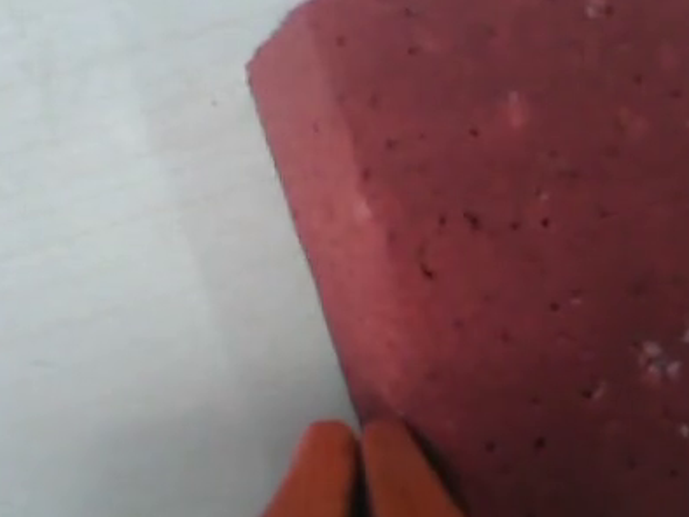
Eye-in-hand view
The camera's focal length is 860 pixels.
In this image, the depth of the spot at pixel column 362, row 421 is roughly 0.14 meters.
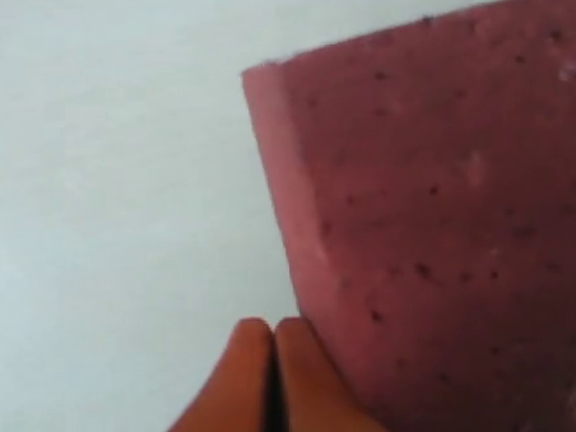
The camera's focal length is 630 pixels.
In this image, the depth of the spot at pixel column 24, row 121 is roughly 0.21 meters.
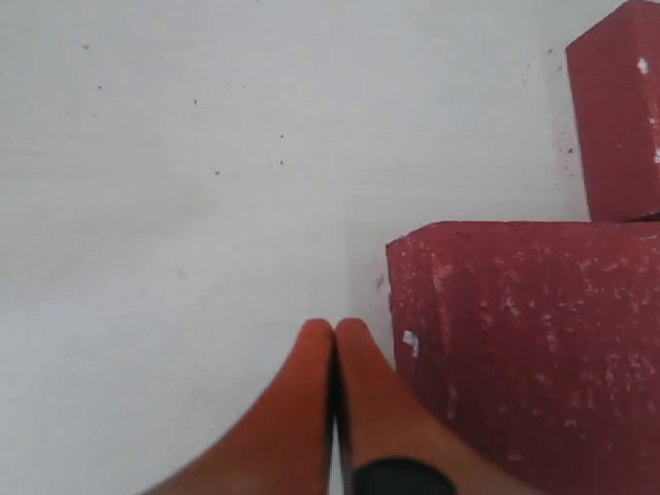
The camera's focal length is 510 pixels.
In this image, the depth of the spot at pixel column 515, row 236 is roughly 0.22 meters.
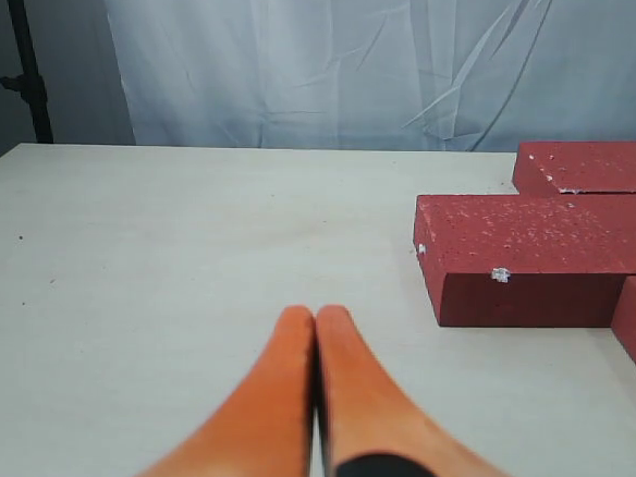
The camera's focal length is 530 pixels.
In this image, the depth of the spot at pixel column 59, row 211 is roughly 0.55 meters.
